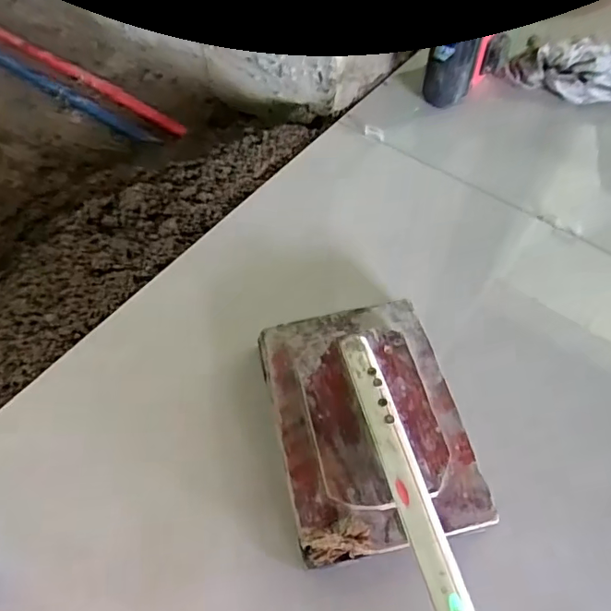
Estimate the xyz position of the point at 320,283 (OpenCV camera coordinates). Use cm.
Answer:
(1.8, -2.5, 60.1)

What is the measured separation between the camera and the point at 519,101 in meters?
0.75

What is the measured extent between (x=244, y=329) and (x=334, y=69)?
1.232 ft

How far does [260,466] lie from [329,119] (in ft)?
1.64

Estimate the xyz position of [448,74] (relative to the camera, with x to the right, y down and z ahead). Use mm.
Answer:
(188, -304, 691)

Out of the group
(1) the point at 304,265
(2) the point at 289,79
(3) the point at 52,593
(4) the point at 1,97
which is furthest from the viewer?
(4) the point at 1,97

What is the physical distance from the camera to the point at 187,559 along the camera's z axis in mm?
427

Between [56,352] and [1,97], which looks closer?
[56,352]

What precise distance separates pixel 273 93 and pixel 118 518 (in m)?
0.58

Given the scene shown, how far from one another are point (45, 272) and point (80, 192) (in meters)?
0.23

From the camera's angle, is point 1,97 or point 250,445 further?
point 1,97

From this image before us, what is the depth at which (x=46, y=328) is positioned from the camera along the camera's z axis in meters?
0.56

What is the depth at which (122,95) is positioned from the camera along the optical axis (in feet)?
2.92

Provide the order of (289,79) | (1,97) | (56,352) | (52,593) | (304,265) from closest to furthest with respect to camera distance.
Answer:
(52,593) < (56,352) < (304,265) < (289,79) < (1,97)

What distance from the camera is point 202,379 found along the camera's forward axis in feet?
1.66

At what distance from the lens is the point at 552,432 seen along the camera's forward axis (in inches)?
18.59

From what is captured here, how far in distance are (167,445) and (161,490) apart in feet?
0.13

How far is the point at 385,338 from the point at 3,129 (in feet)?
2.50

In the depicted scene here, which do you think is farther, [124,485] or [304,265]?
[304,265]

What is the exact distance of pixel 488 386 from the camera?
0.55 m

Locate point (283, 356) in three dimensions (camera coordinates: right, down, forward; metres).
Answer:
(-0.020, 0.048, 0.483)

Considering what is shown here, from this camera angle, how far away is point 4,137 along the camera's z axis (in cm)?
86.5

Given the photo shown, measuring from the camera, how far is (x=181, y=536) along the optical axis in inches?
17.13
